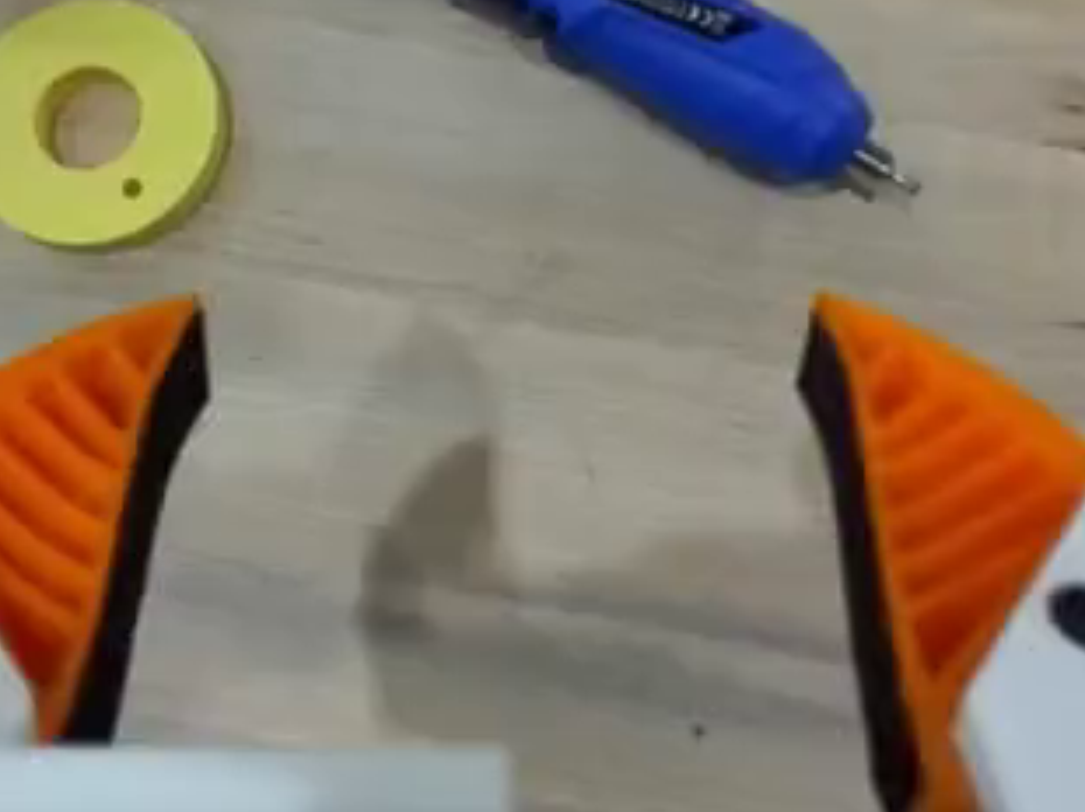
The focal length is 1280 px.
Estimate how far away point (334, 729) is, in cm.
40.2
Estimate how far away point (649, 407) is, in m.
0.421
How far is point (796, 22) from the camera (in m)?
0.448
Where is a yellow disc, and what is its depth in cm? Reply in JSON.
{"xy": [106, 204], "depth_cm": 42.8}
